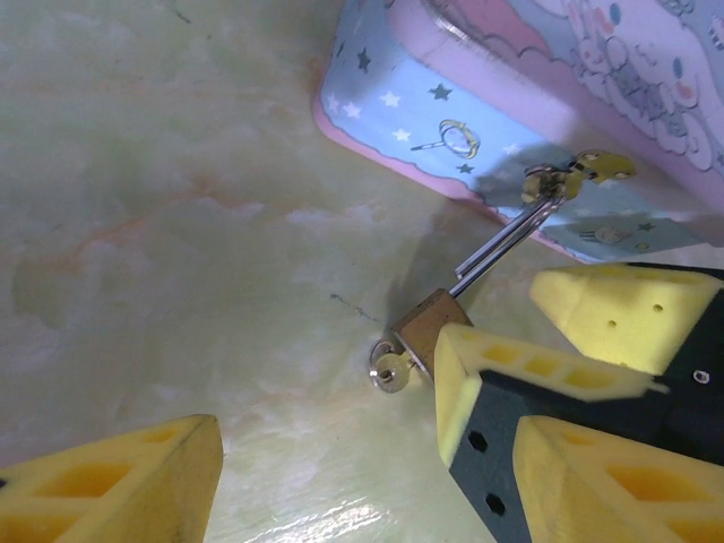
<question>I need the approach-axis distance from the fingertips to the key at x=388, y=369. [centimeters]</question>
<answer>6.2 centimeters</answer>
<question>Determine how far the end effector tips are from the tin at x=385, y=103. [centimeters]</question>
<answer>9.6 centimeters</answer>
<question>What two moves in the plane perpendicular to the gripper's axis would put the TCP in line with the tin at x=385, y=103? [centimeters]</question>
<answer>0.5 centimeters right, 5.0 centimeters up</answer>
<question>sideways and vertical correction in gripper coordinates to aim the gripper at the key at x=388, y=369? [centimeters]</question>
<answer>0.8 centimeters right, 4.3 centimeters down</answer>
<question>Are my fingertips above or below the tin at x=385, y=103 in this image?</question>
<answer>below</answer>
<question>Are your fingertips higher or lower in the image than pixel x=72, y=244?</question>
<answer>lower</answer>
